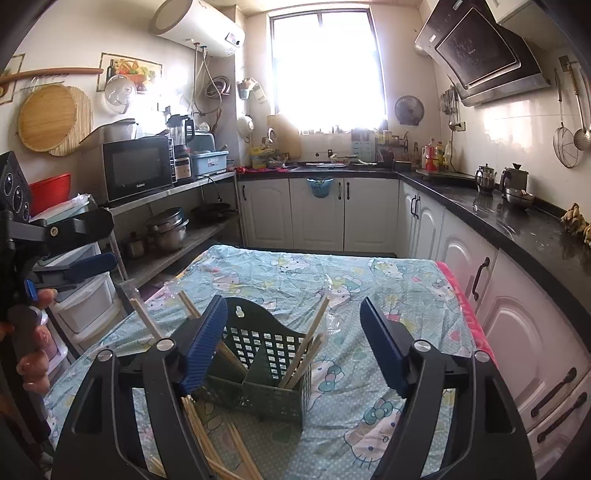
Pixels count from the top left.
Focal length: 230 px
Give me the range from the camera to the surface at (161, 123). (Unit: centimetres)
The camera is 126.8 cm from the surface at (161, 123).
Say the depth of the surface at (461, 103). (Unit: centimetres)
It's roughly 112.2 cm from the lens.
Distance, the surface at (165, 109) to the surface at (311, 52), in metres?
That's roughly 1.568 m.
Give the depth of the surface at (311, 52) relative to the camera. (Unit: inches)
The surface at (311, 52) sits about 67.9 in away.
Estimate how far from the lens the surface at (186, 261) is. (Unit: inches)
Somewhere near 51.5 in.
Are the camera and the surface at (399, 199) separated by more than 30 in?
Yes.
